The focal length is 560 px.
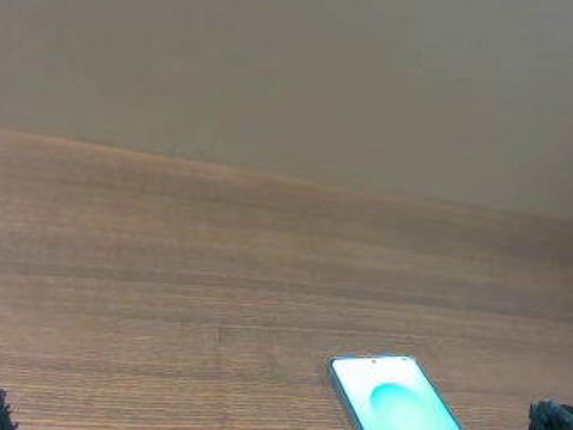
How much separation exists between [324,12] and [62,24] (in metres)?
0.257

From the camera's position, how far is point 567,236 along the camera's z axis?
0.723 metres

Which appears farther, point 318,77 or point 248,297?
point 318,77

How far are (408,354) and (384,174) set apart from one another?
11.91 inches

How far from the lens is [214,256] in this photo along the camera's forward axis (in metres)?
0.465

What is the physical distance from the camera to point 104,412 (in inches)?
11.81

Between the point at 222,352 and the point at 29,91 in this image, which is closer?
the point at 222,352

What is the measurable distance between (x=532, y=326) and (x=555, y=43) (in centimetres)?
33.4

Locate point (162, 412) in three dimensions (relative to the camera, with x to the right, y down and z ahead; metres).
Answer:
(-0.071, 0.112, 0.310)

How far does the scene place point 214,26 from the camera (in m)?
0.555

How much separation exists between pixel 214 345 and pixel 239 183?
10.30 inches

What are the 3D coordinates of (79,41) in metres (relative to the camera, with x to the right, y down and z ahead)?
(-0.201, -0.168, 0.539)

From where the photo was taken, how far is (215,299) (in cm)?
41.6

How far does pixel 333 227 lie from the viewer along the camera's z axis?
0.569 metres

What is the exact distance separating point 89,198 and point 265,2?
25.6 centimetres

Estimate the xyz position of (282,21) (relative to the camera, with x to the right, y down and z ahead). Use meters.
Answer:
(-0.005, -0.195, 0.564)

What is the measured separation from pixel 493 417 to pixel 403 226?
272 mm

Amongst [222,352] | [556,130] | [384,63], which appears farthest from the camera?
[556,130]

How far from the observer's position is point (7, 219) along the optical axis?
43.5 cm

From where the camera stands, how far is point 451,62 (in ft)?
2.035

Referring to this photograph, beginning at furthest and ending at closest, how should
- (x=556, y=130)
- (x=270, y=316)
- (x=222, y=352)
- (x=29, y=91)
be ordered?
(x=556, y=130)
(x=29, y=91)
(x=270, y=316)
(x=222, y=352)

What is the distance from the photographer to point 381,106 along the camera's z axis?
24.87 inches

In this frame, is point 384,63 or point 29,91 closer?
point 29,91
